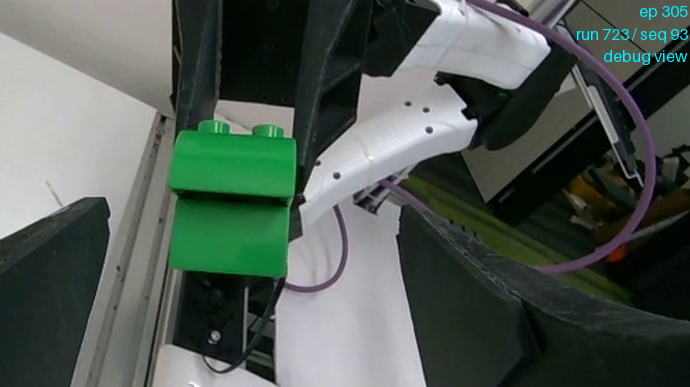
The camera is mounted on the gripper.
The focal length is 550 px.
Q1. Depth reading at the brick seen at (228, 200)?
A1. Close to 14.9 centimetres.

